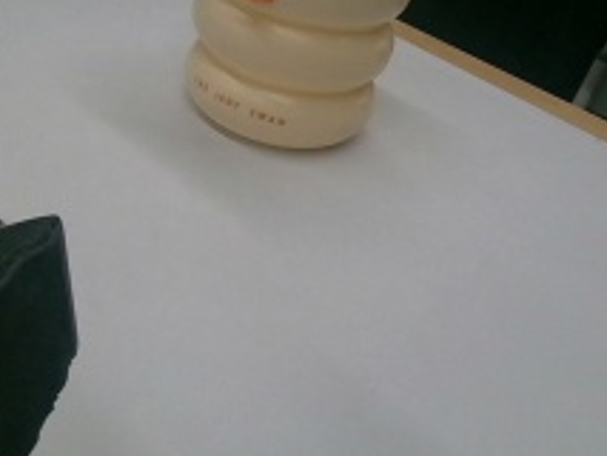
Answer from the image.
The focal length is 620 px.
Of the surface at 602,448 and the surface at 505,249, the camera is closer to the surface at 602,448.
Straight-line distance, the surface at 602,448 to the surface at 525,297: 7.2 cm.
From the look of it, the surface at 75,446 is 17.2 cm from the camera.
Between the surface at 505,249 and the surface at 75,446, the distance is 20.5 cm.
Between the surface at 488,406 and the surface at 525,297, the one lying at greater depth is the surface at 525,297.
As the crow flies, the surface at 118,138 to the surface at 18,44 is 10.4 cm.
